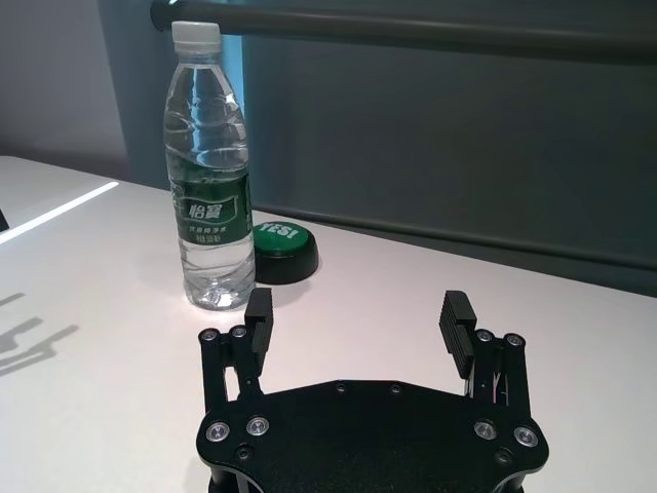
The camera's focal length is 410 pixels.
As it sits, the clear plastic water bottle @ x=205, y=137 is 22cm tall.
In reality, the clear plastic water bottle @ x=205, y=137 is 6cm wide.
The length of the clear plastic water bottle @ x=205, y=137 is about 22cm.
